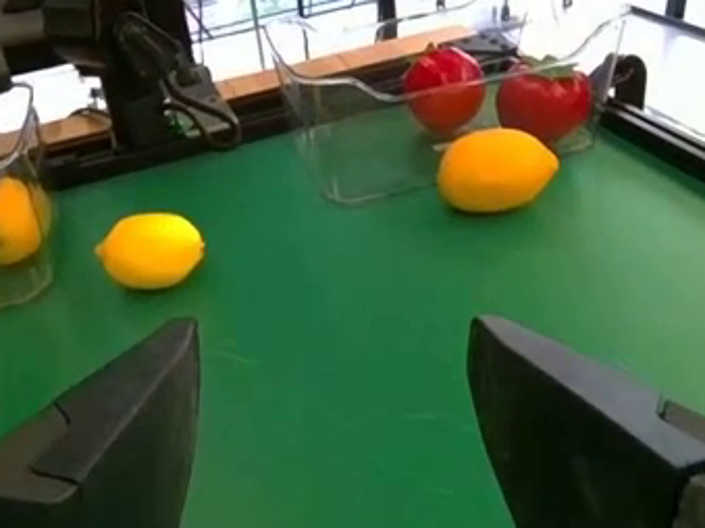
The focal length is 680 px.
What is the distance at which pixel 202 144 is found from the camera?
0.613 meters

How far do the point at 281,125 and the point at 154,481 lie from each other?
582 millimetres

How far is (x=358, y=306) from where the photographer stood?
1.385 feet

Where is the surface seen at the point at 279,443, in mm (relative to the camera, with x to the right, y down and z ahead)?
(-37, 90, 341)

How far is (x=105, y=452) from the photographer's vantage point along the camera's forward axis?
0.202ft

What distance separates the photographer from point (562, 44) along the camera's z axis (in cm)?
66.6

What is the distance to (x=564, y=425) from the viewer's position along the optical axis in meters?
0.080

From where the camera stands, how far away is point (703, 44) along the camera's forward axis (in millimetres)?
2945

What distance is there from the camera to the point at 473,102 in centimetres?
50.5

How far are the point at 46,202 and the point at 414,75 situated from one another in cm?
31.4

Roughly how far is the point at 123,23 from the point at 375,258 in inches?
11.52

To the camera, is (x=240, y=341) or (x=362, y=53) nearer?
(x=240, y=341)

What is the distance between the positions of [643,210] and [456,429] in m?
0.235

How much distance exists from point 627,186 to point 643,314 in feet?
0.470

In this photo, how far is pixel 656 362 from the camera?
1.207 feet

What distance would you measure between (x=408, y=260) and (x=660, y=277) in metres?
0.151

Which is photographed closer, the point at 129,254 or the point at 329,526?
the point at 329,526

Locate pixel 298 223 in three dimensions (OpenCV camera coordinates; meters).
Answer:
(-0.042, -0.031, 0.503)

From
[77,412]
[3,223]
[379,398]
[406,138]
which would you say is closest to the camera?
[77,412]

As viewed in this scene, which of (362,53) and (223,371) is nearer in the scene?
(223,371)

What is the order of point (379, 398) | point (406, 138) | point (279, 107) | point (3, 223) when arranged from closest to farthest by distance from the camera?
point (379, 398), point (3, 223), point (406, 138), point (279, 107)

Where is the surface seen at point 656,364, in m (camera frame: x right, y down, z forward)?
(0.156, 0.052, 0.367)

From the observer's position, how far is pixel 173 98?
60.1cm
